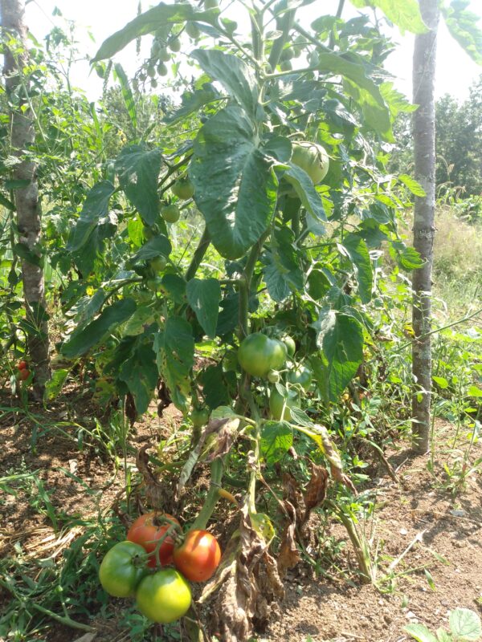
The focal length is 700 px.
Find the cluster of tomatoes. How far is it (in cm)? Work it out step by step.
Position in the image: (160, 566)
Edge pixels: (102, 586), (218, 544)
Size in the image = √((218 - 102)² + (586 - 544)²) = 123 px
True size ≈ 16.1 cm
Depth = focal length × true size / size in the image = 700 × 16.1 / 123 = 91.6 cm
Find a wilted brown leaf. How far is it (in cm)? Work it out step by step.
Position in the image: (209, 451)
Edge pixels: (174, 497), (235, 418)
Size in the image = √((235 - 174)² + (497 - 418)²) = 100 px
True size ≈ 13.2 cm
Depth = focal length × true size / size in the image = 700 × 13.2 / 100 = 92.4 cm
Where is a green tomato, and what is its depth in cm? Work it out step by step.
Position in the image: (164, 596)
Edge pixels: (139, 610), (187, 583)
Size in the image = √((187 - 139)² + (610 - 583)²) = 55 px
True size ≈ 7.0 cm
Depth = focal length × true size / size in the image = 700 × 7.0 / 55 = 89.1 cm
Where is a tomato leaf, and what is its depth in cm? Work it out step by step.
Position in the image: (233, 181)
Edge pixels: (223, 109), (241, 255)
Size in the image = √((241 - 223)² + (255 - 109)²) = 147 px
True size ≈ 16.9 cm
Depth = focal length × true size / size in the image = 700 × 16.9 / 147 = 80.5 cm
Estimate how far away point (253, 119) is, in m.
0.850
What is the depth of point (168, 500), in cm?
106.2
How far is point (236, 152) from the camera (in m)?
0.812
